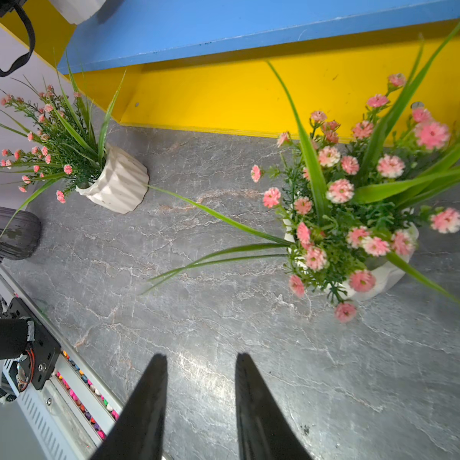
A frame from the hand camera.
- pointing at the pink plant at [447, 221]: required horizontal and vertical move
- 10.9 cm to the right, 3.8 cm up
- In this image, is the white pot at [118, 190] less than 20 cm from the tips of the fingers?
- nope
- Robot self-check: advance 2 cm in gripper direction; still short of the pink plant at [447, 221]?
- yep
